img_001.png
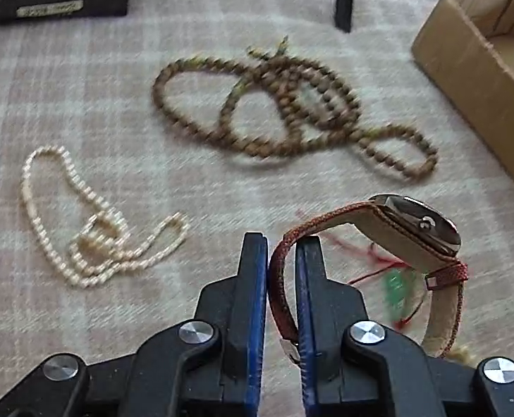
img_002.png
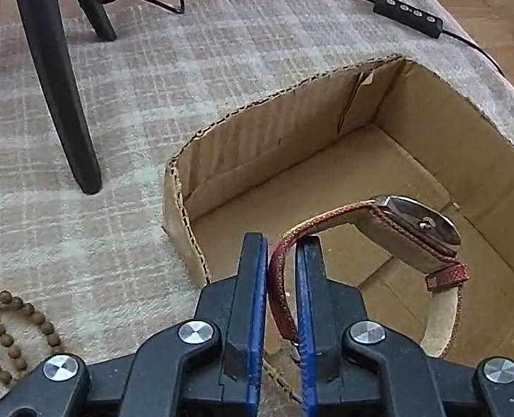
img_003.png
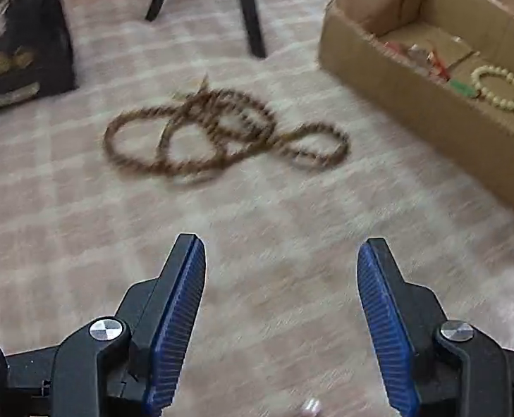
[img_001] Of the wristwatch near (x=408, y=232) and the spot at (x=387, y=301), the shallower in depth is the wristwatch near (x=408, y=232).
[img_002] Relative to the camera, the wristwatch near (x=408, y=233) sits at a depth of 0.119 m.
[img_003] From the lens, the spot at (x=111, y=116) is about 0.319 m away.
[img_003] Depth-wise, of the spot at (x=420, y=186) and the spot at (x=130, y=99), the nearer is the spot at (x=420, y=186).
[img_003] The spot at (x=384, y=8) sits 0.376 m from the camera.
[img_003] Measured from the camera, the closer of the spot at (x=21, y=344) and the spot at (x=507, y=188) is the spot at (x=21, y=344).
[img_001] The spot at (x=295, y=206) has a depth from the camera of 0.224 m.
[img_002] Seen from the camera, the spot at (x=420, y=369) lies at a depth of 0.070 m.
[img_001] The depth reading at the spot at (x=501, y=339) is 0.205 m.
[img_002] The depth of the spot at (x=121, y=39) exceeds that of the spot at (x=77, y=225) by 0.074 m.
